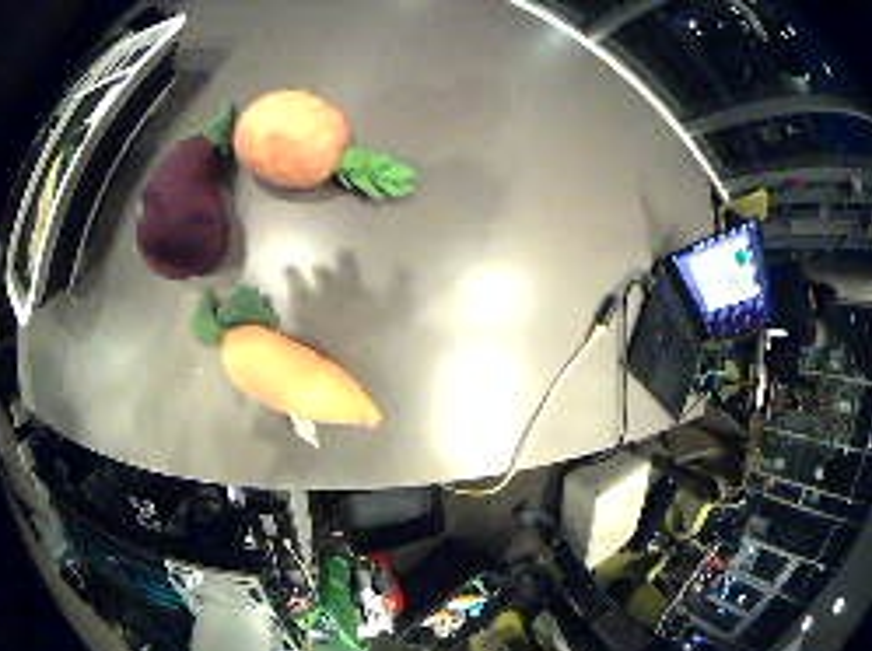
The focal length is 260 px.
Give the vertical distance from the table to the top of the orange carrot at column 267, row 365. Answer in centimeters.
6.2 centimeters
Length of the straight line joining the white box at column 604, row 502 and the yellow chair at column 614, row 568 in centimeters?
157.0 centimeters
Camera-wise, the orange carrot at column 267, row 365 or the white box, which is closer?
the orange carrot
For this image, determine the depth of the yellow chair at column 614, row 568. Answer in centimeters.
172.1 centimeters
